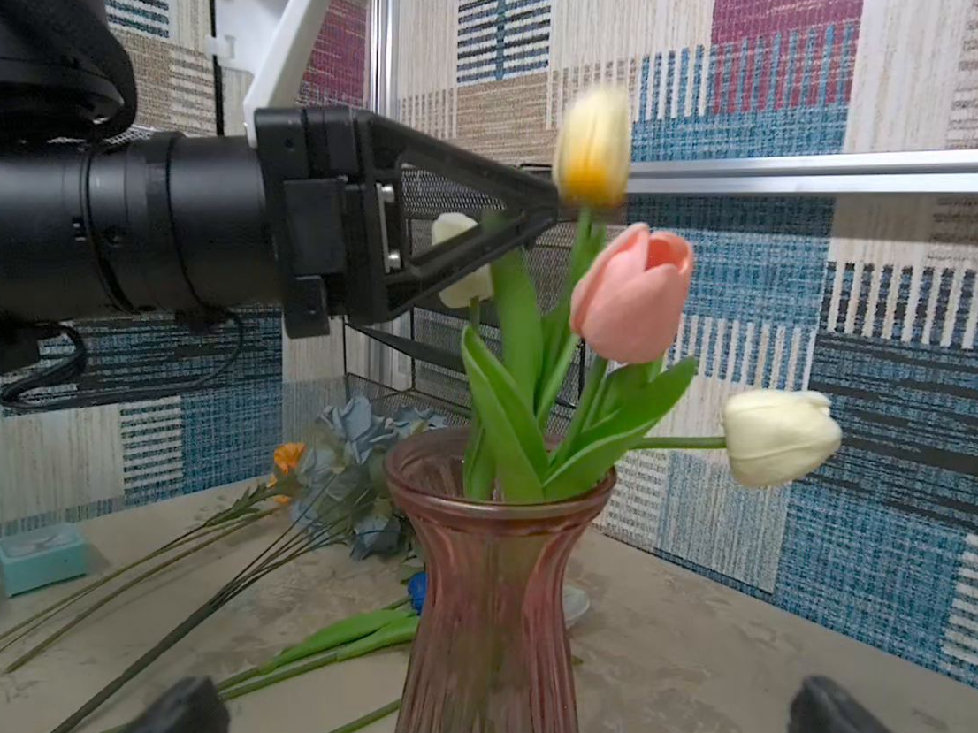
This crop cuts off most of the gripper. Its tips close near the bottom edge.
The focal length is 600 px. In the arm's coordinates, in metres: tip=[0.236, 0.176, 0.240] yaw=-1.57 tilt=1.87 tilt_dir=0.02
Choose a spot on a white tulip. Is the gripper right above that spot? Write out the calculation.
White tulip: pixel (783, 431)
Where the gripper would land: below the picture
Offset right in the picture ≈ 0.102 m
Offset up in the picture ≈ 0.124 m
Picture right, in the arm's axes = (cos(yaw), sin(yaw)) = (cos(-1.57), sin(-1.57)) = (0.001, -1.000)
Picture up, in the arm's axes = (-sin(yaw), cos(yaw)) = (1.000, 0.001)
Move = offset right * picture right + offset up * picture up = 0.102 * (0.001, -1.000) + 0.124 * (1.000, 0.001) = (0.124, -0.102) m
Target = tip + move = (0.236, 0.176) + (0.124, -0.102) = (0.360, 0.074) m
Length of the move = sqrt(0.124^2 + (-0.102)^2) = 0.161 m
Lined up (within 0.02 m)? 0.161 >= 0.02, so no
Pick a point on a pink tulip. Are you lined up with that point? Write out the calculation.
Pink tulip: pixel (630, 294)
Where the gripper would land: below the picture
Offset right in the picture ≈ 0.034 m
Offset up in the picture ≈ 0.089 m
Picture right, in the arm's axes = (cos(yaw), sin(yaw)) = (cos(-1.57), sin(-1.57)) = (0.001, -1.000)
Picture up, in the arm's axes = (-sin(yaw), cos(yaw)) = (1.000, 0.001)
Move = offset right * picture right + offset up * picture up = 0.034 * (0.001, -1.000) + 0.089 * (1.000, 0.001) = (0.089, -0.034) m
Target = tip + move = (0.236, 0.176) + (0.089, -0.034) = (0.325, 0.142) m
Length of the move = sqrt(0.089^2 + (-0.034)^2) = 0.095 m
Lined up (within 0.02 m)? 0.095 >= 0.02, so no
